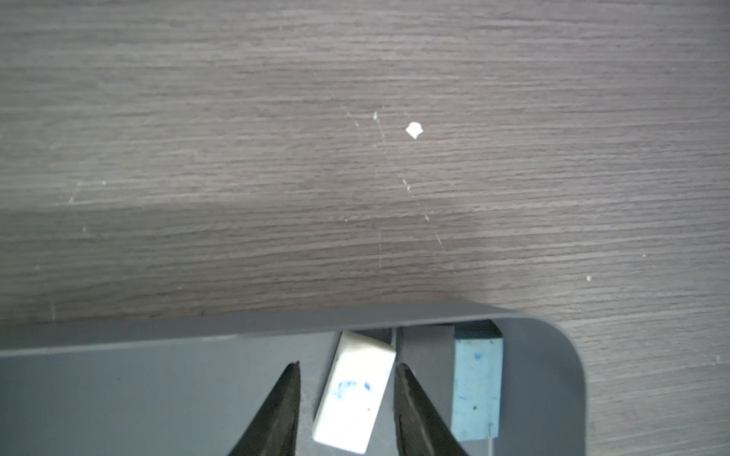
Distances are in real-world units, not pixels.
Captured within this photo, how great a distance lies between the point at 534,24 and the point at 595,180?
3.15 inches

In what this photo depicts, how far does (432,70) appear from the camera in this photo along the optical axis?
12.4 centimetres

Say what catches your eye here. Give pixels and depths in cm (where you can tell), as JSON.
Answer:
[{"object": "dark wood-grain table", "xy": [356, 178], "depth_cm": 12.1}, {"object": "blue eraser", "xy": [475, 387], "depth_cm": 11.6}, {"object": "white eraser", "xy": [356, 394], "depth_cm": 10.7}, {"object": "storage box", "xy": [237, 328]}]

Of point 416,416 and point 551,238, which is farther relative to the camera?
point 551,238

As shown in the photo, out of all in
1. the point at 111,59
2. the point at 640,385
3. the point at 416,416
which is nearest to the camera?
the point at 416,416

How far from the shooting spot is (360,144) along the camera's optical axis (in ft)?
0.398

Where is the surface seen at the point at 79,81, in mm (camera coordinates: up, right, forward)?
(59, -119, 110)

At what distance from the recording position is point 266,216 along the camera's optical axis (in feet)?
0.387

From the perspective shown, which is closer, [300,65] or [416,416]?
[416,416]

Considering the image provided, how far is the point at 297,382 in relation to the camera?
8.8 cm

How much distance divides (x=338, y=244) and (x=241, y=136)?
64 mm

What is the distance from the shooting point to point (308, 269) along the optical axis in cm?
12.0

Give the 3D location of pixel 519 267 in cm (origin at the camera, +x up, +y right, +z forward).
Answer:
(-1.8, 8.4, 13.0)

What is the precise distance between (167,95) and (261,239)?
2.83 inches

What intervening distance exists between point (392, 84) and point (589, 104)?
0.103 meters

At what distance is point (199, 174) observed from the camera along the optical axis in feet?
0.378

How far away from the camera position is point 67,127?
0.110 m

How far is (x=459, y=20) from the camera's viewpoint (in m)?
0.124
